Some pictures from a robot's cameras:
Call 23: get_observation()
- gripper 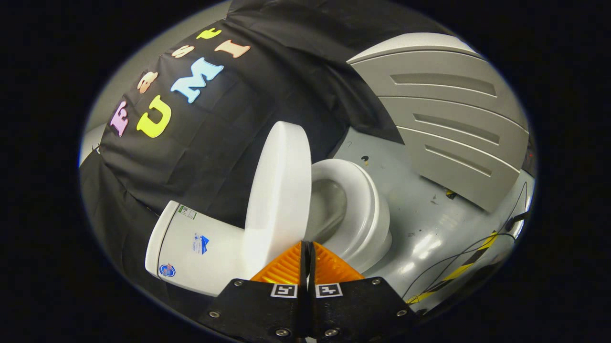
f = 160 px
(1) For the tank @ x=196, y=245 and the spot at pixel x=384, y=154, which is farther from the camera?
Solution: the spot at pixel x=384, y=154
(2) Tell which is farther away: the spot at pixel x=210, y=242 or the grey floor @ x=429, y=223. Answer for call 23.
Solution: the grey floor @ x=429, y=223
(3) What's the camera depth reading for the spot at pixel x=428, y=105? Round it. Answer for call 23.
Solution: 21 centimetres
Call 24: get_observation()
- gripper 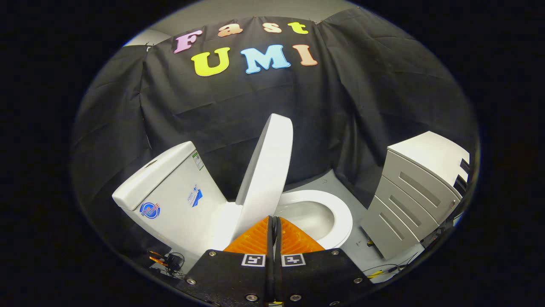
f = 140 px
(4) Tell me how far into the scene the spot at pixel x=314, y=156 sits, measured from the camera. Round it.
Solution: 125 centimetres
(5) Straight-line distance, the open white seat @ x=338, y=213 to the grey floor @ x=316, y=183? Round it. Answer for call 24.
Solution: 84 centimetres
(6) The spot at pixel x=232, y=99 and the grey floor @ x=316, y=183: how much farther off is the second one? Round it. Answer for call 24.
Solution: 28 centimetres
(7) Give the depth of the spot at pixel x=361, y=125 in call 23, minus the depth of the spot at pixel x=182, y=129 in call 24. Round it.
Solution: 16 centimetres
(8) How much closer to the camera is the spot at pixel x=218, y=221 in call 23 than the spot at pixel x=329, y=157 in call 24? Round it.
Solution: 85 centimetres
